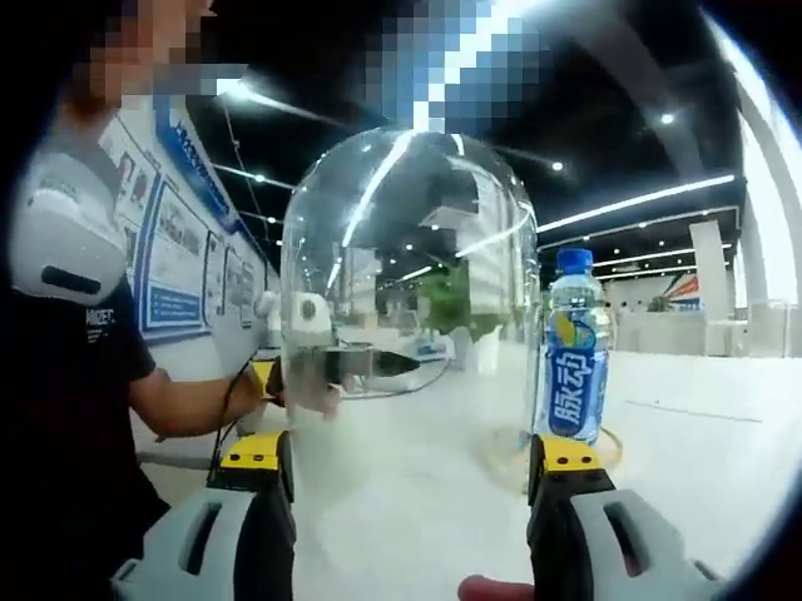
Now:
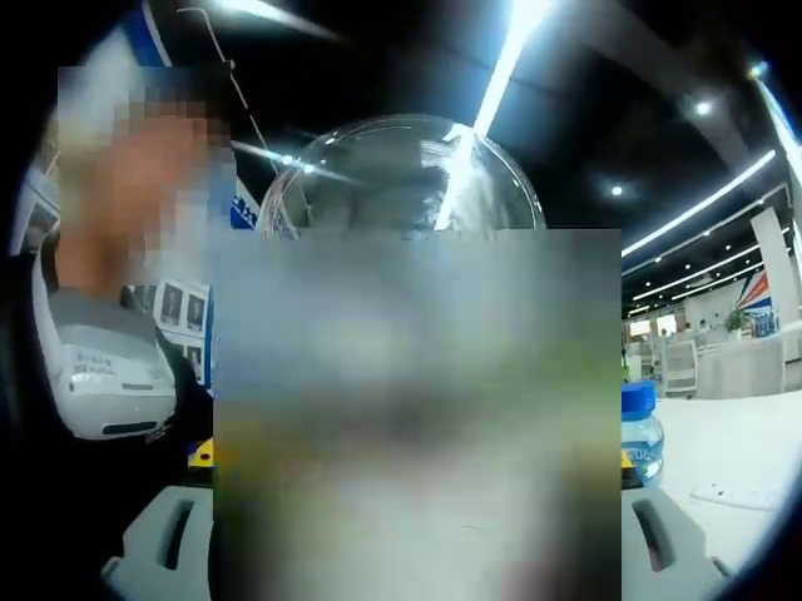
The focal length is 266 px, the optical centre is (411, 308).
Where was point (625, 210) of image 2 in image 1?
[557, 189]
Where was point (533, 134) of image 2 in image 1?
[486, 100]
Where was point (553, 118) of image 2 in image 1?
[510, 90]
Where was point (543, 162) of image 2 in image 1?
[489, 127]
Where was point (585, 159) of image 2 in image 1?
[533, 133]
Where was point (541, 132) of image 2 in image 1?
[495, 100]
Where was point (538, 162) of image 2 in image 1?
[484, 126]
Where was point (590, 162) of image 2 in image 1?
[537, 136]
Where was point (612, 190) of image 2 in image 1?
[552, 166]
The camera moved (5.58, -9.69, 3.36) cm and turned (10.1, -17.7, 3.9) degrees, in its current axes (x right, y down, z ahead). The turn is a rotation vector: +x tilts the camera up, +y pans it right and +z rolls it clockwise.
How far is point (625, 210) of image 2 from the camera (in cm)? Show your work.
In image 1: (557, 189)
Lens distortion: too large to triangulate
Estimated depth ≈ 244.2 cm
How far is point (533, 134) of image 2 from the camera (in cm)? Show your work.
In image 1: (486, 100)
Lens distortion: too large to triangulate
Estimated depth ≈ 185.9 cm
